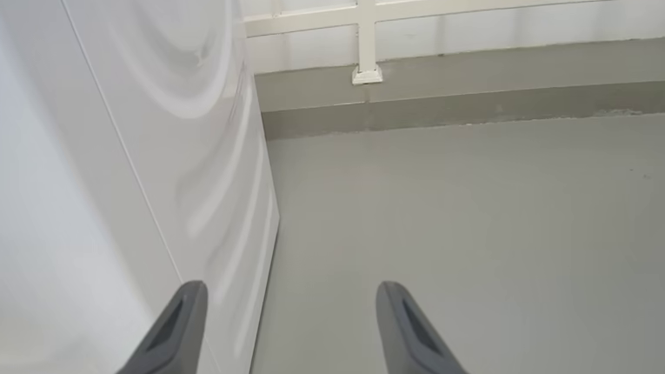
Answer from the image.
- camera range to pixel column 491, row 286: 58.8cm.
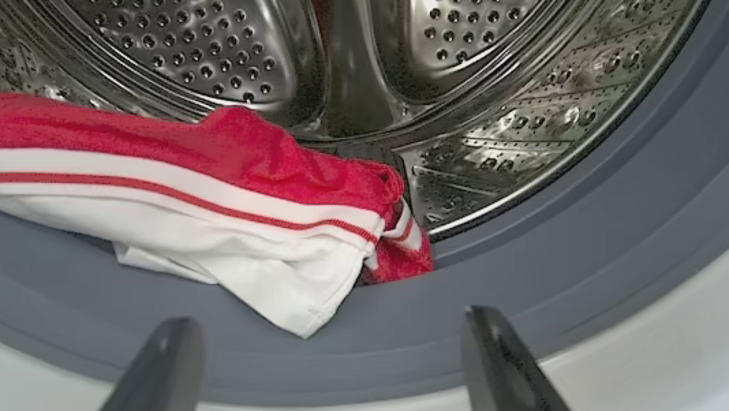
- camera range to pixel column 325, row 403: 24.1cm.
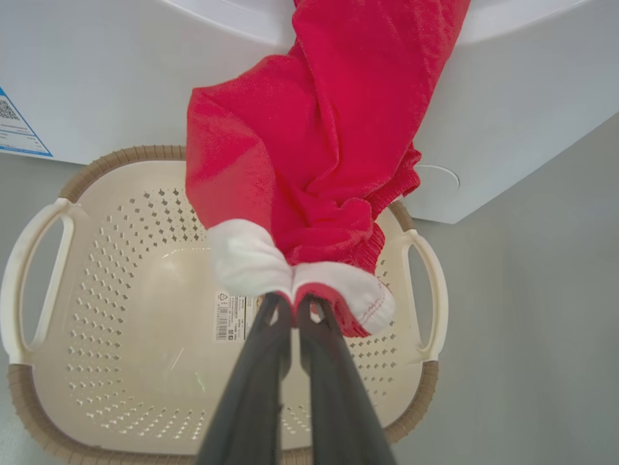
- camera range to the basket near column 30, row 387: 17.9cm.
